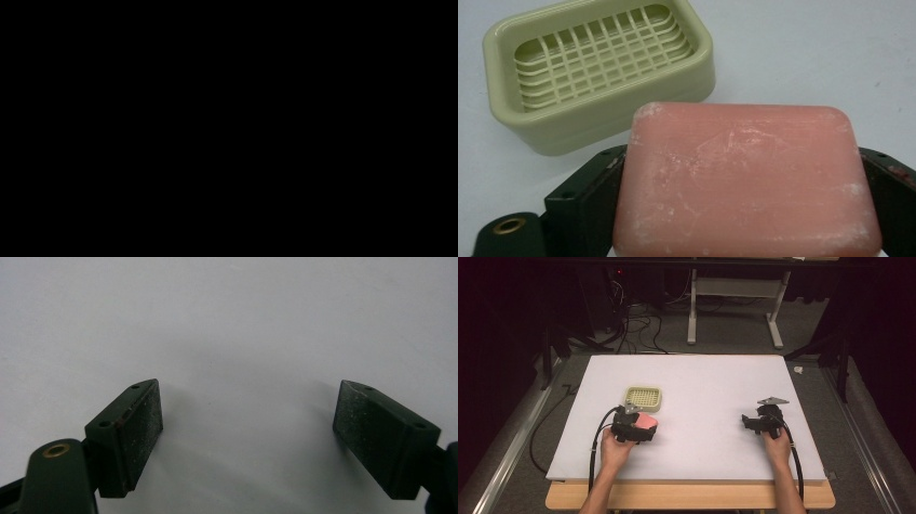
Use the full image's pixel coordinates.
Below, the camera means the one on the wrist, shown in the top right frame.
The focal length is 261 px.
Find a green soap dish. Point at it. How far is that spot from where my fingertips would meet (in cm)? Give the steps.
Where the fingertips would meet: at (736, 159), depth ≈ 11.2 cm
Green soap dish: at (600, 66), depth ≈ 16.1 cm
Ahead = object depth - fingertip depth = 16.1 - 11.2 = 4.9 cm
Right of the fingertips ≈ -8.0 cm
Down from the fingertips ≈ -5.4 cm
Distance = √(ahead² + right² + down²) = √(4.9² + (-8.0)² + (-5.4)²) = 10.8 cm
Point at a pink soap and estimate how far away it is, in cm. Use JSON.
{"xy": [747, 185], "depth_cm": 7.4}
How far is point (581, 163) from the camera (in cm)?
15.0
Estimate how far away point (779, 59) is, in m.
0.187
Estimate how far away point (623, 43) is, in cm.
16.9
